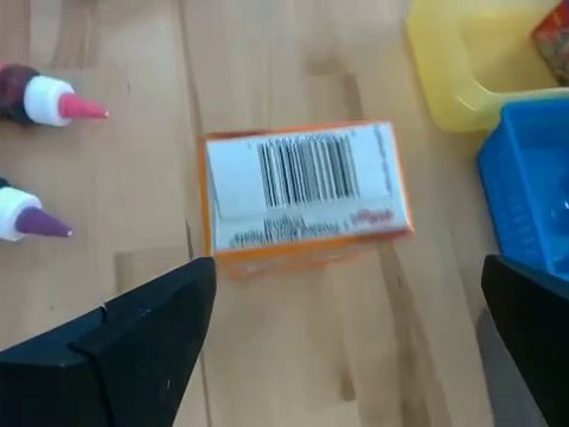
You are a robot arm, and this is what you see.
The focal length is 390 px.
the orange snack box at 300,195 depth value (m): 0.127
the orange snack box at 300,195 length (m): 0.068
true width of the orange snack box at 300,195 (m): 0.042
